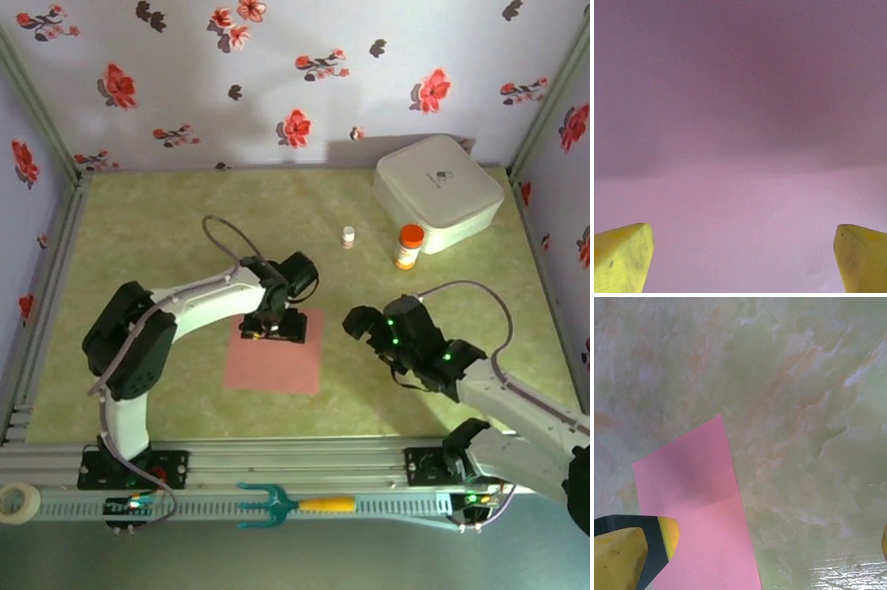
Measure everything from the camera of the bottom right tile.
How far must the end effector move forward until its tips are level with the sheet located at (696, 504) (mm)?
132 millimetres
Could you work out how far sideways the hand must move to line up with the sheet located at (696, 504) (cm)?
left: 6.8 centimetres
